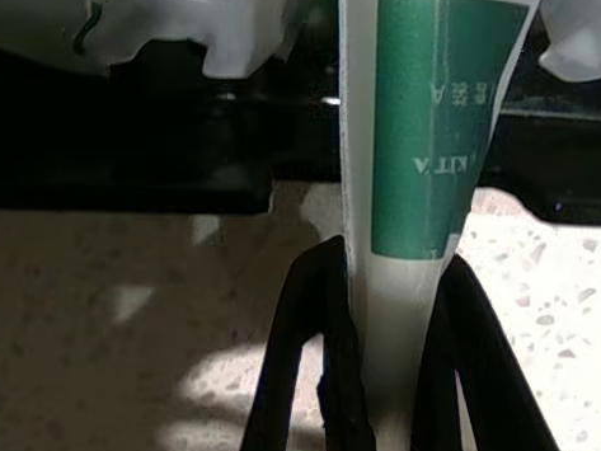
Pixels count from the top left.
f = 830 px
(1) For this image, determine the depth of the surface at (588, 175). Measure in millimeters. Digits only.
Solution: 142
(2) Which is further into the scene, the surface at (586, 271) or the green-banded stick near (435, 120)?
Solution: surface at (586, 271)
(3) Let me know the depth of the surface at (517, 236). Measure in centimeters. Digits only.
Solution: 18.9
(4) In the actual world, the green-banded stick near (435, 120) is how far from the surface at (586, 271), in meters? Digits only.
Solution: 0.118
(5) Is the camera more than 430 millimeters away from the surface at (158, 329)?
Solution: Nope
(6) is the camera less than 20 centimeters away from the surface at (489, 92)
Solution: Yep
